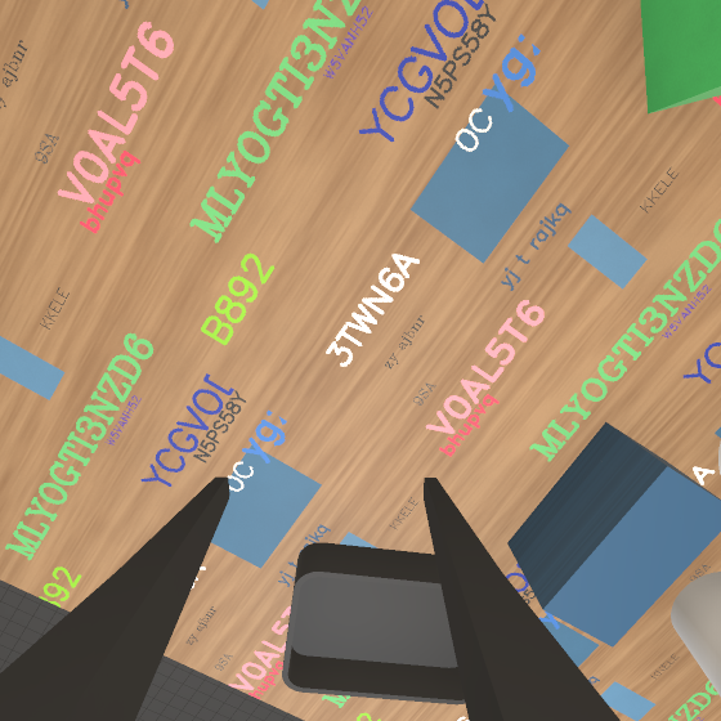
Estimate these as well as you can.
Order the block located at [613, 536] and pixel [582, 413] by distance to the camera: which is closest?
The block located at [613, 536], by the look of it.
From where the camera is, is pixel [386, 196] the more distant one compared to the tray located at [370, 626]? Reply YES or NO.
NO
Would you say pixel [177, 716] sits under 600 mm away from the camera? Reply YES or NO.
NO
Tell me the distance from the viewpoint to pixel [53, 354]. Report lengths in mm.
Roughly 237 mm.
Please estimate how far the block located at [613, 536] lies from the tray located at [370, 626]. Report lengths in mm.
They're about 155 mm apart.
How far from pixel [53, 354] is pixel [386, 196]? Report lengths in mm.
Around 185 mm.
